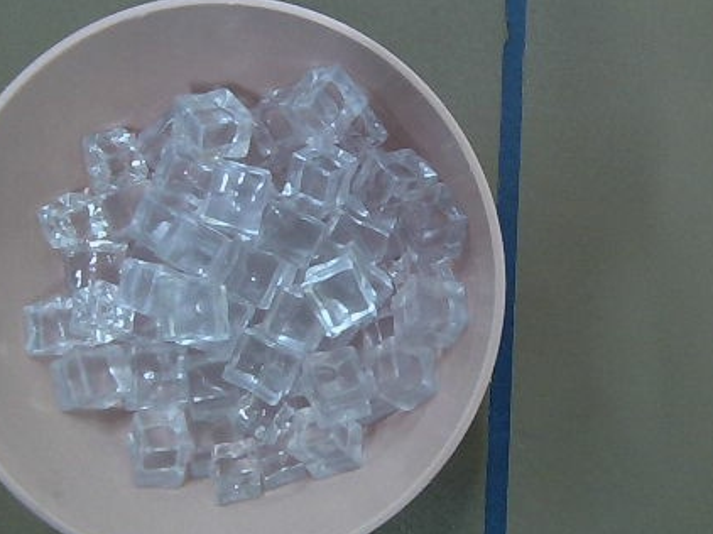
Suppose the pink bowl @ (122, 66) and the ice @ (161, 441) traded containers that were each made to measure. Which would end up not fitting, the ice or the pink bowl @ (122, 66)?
The pink bowl.
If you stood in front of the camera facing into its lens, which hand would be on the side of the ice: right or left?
Right.
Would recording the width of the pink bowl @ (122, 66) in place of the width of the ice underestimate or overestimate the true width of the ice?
Overestimate.
